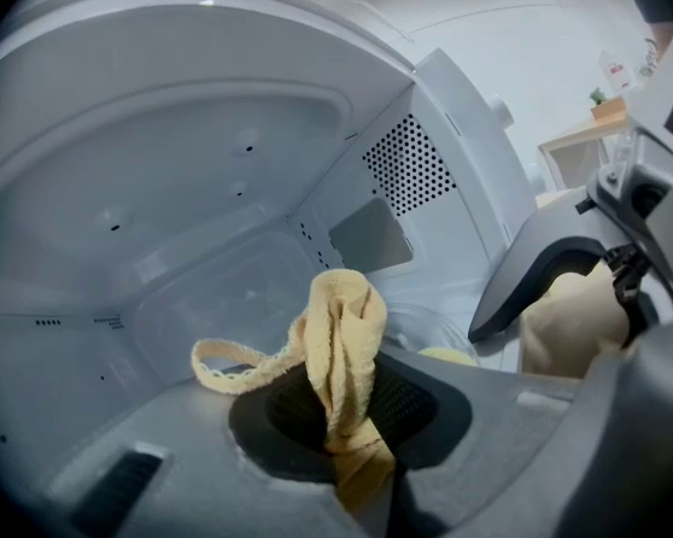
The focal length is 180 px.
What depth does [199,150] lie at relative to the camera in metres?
0.089

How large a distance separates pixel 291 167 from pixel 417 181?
0.394 feet

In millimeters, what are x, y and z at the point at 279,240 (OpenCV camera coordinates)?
(-95, -46, 293)

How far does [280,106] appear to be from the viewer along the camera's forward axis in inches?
3.25

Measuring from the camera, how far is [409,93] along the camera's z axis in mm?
91

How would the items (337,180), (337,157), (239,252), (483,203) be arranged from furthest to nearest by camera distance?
1. (239,252)
2. (337,180)
3. (337,157)
4. (483,203)

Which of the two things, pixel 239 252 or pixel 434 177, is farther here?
pixel 239 252

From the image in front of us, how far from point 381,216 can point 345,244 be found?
7.1cm

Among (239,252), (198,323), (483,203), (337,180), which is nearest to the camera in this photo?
(483,203)

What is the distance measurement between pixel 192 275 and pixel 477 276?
1.069ft

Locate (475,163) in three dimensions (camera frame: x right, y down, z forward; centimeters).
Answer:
(9.7, -7.3, 9.5)

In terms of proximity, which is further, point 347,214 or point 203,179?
point 347,214

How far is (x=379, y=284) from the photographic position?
22.3 centimetres

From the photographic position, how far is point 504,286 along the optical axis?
82mm

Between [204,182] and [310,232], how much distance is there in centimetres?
16.5

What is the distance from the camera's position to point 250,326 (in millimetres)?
255

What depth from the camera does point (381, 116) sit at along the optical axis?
115mm

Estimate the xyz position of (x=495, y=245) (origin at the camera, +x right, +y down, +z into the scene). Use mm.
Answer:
(119, -16, 109)

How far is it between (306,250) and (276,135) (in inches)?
7.86

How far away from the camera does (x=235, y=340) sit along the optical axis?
24.0 centimetres

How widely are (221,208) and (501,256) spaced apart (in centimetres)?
26.2

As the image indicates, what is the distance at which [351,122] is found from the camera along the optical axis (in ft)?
0.375
